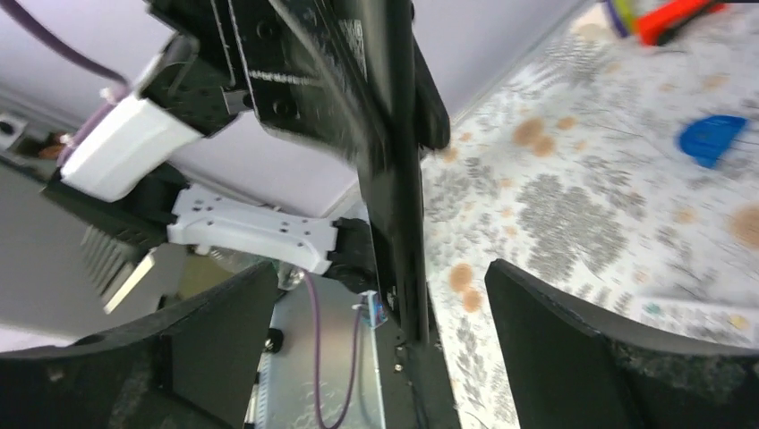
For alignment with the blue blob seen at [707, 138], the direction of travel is right.
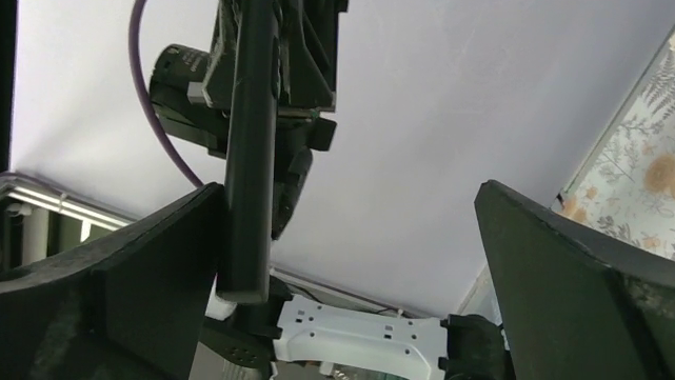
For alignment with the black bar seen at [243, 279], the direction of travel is left.
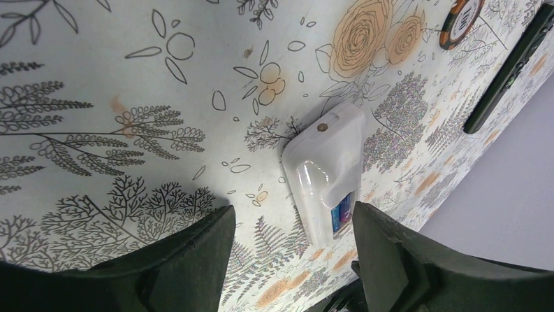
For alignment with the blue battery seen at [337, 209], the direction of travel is right.
